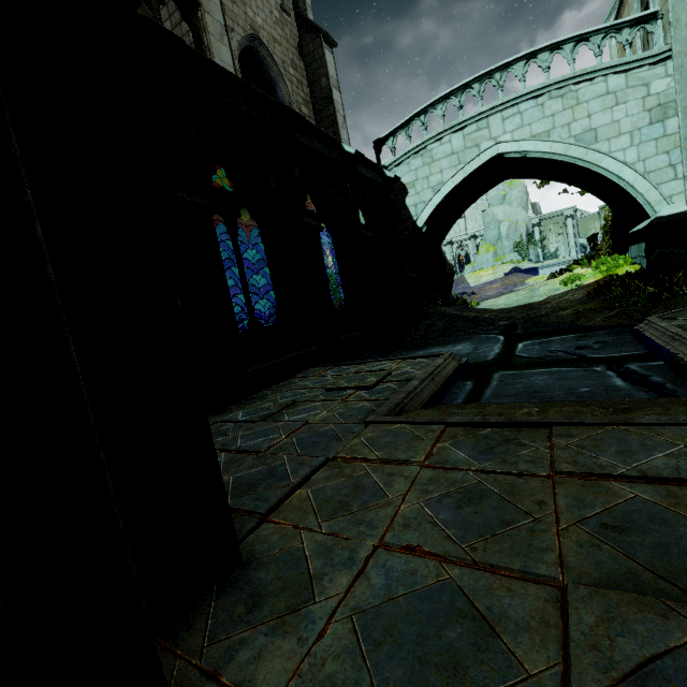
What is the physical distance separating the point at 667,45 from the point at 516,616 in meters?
14.7

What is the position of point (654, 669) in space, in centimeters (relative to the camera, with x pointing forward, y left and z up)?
(101, -91, -95)

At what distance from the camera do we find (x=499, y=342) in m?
8.05

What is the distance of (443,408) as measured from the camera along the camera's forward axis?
13.4 feet

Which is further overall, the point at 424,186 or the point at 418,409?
the point at 424,186

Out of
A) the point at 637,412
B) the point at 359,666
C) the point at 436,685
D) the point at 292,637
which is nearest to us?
the point at 436,685

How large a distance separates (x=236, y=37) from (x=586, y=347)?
45.4 ft

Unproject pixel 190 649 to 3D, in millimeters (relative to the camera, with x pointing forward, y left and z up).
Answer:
(1393, 620, -1242)

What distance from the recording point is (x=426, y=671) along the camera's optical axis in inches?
44.9

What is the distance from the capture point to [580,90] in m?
10.6

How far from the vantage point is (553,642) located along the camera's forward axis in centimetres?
116

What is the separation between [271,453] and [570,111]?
13.7 meters

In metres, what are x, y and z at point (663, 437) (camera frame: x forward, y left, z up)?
(2.18, -2.04, -0.60)

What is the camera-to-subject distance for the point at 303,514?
7.14 ft

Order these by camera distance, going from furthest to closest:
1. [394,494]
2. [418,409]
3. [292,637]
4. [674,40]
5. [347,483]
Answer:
[674,40] → [418,409] → [347,483] → [394,494] → [292,637]

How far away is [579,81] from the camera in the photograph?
10.5 m

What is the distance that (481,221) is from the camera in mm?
46688

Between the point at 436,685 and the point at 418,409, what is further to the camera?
the point at 418,409

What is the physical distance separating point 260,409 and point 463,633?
13.3 ft

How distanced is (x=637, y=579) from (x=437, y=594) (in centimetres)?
76

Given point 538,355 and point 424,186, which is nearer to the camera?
point 538,355

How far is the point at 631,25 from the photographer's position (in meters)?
9.90

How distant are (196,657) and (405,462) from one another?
1633 millimetres
